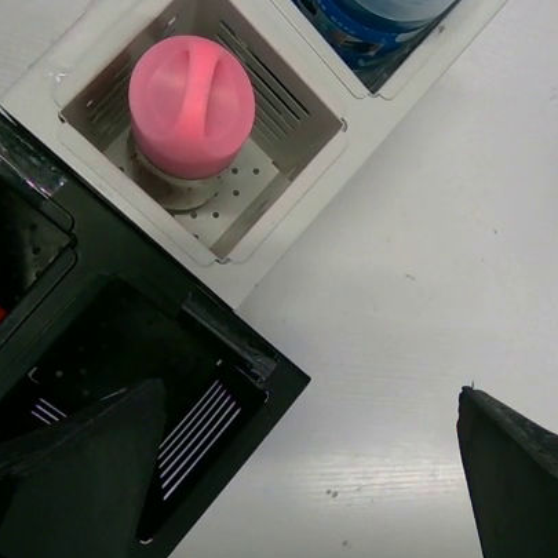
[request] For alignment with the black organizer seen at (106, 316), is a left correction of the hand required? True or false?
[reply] true
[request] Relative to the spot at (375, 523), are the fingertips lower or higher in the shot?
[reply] higher
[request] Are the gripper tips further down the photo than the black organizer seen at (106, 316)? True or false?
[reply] true
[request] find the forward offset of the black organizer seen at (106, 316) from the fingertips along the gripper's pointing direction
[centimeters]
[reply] 11.1cm
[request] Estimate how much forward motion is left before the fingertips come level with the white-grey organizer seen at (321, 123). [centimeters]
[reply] 12.9cm
